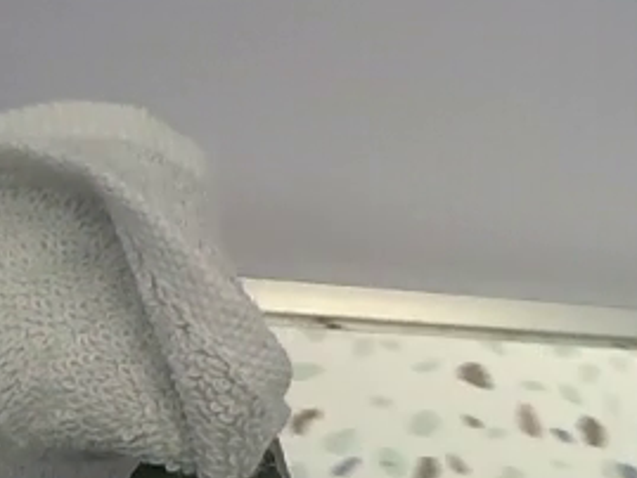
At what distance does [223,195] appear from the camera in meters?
0.472

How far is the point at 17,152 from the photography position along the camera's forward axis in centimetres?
12.8

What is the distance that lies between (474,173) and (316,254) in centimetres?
10.8

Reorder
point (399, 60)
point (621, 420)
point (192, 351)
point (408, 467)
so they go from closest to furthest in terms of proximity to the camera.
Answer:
point (192, 351)
point (399, 60)
point (408, 467)
point (621, 420)

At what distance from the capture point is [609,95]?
1.369 ft

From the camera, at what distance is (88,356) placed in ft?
0.405

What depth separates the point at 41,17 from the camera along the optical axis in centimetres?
35.7

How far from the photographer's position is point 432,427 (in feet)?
1.713

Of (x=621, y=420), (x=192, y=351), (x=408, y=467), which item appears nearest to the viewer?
(x=192, y=351)

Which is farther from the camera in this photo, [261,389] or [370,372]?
[370,372]

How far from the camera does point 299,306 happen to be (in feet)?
1.761

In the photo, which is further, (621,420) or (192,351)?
(621,420)

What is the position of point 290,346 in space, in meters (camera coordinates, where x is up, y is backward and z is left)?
(-0.061, -0.521, 0.017)

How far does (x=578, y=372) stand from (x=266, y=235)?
0.695 feet

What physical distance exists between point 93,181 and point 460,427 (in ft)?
1.416

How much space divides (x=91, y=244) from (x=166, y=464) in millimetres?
33

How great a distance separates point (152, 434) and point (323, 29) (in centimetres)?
27.4

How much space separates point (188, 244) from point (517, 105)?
32.3 centimetres

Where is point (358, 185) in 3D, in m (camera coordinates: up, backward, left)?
(0.026, -0.472, -0.020)

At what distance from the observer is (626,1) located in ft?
1.202

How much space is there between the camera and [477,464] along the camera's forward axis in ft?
1.700

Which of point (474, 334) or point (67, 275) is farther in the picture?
point (474, 334)

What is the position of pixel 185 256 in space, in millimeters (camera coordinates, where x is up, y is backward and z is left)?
(-2, -120, 17)
